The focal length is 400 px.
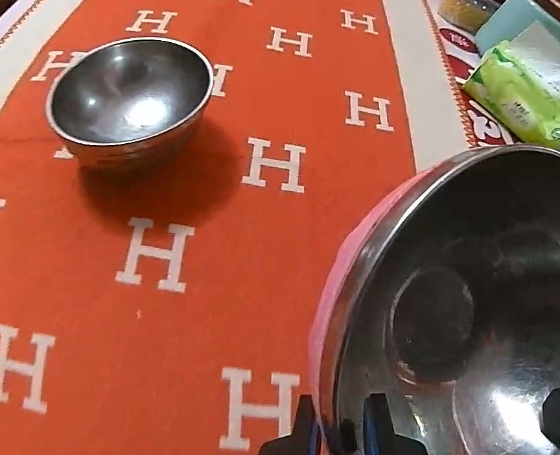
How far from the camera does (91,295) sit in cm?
22.0

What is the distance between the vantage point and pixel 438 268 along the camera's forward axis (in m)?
0.13

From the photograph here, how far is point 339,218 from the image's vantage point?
280mm

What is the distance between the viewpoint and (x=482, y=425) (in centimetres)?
12.3

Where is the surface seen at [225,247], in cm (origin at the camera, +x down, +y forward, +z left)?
(1.2, 25.2, 3.4)

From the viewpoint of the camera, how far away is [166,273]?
0.773 ft

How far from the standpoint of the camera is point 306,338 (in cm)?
23.1

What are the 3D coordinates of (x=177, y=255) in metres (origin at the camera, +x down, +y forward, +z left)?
(0.016, 0.243, 0.064)

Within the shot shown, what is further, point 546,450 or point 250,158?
point 250,158

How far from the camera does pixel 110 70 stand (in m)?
0.25

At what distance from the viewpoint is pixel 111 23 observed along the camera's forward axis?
358mm

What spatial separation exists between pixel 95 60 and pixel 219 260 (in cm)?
17.3

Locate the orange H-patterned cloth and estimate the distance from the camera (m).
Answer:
(78, 270), 0.226 m

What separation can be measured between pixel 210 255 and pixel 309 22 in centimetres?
30.8

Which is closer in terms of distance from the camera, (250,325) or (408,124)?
(250,325)

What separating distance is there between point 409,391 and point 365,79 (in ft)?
1.06

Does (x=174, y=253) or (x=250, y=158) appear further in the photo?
(x=250, y=158)

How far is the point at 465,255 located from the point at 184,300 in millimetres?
160
